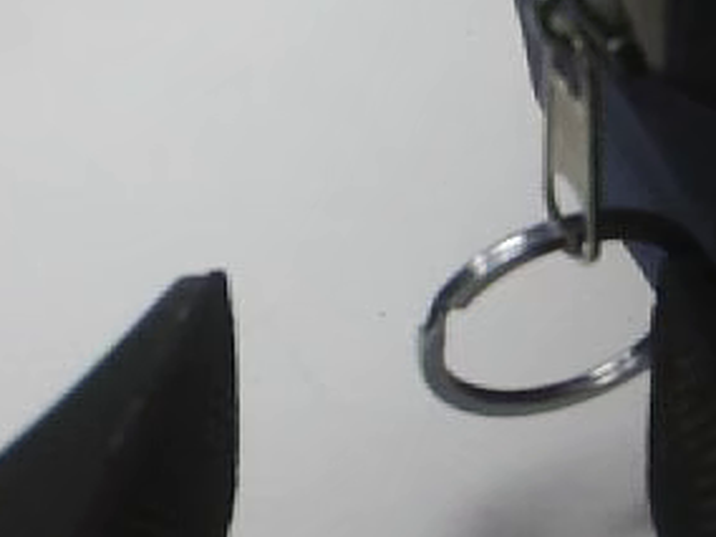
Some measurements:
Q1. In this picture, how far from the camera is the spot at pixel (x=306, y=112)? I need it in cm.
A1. Maybe 23.6 centimeters.

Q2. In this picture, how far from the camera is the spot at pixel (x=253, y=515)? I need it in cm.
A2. Maybe 19.3 centimeters.

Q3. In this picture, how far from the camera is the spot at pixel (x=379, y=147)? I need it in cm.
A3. Maybe 22.6 centimeters.

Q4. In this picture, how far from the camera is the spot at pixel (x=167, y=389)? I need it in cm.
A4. Maybe 9.7 centimeters.

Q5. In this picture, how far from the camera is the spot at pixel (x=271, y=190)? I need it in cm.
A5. Maybe 22.7 centimeters.

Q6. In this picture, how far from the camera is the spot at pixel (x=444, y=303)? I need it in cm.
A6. Maybe 19.9 centimeters.

